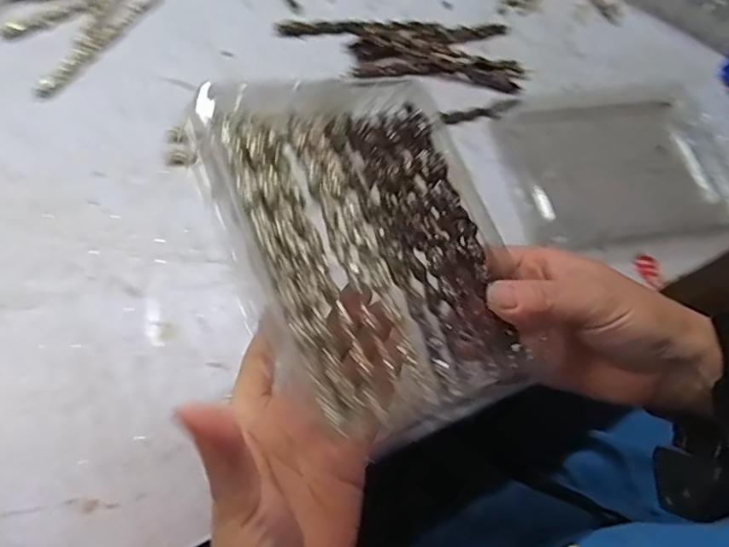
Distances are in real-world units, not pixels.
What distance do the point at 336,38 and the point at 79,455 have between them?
406 millimetres

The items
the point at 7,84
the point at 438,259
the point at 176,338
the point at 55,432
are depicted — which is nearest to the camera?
the point at 438,259

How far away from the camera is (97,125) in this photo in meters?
0.471

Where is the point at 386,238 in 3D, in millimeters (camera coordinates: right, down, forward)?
(11, -17, 296)

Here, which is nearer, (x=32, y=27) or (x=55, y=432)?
(x=55, y=432)

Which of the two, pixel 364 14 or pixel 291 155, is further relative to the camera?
pixel 364 14

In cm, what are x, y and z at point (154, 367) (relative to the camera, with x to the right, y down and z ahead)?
(-13.9, 6.2, 37.7)

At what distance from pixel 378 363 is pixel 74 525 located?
0.701 feet

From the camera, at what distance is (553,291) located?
0.980ft

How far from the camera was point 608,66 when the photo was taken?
0.575 meters

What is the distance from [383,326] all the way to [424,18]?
1.349 feet

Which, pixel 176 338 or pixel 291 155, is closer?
pixel 291 155

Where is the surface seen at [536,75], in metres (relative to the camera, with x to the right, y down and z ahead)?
(0.157, -0.182, 0.552)

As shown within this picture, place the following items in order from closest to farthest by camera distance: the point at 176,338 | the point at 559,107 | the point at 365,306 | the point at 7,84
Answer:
the point at 365,306 → the point at 176,338 → the point at 7,84 → the point at 559,107

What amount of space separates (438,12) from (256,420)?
18.31 inches

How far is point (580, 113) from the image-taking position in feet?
1.765

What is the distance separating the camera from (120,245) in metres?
0.417

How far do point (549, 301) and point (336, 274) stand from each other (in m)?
0.104

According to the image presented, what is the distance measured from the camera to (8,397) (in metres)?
0.356

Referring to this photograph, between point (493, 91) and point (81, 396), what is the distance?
1.378 ft

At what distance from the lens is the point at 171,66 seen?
0.509 metres

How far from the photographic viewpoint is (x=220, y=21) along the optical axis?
1.770 feet

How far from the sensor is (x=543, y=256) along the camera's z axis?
0.336 metres
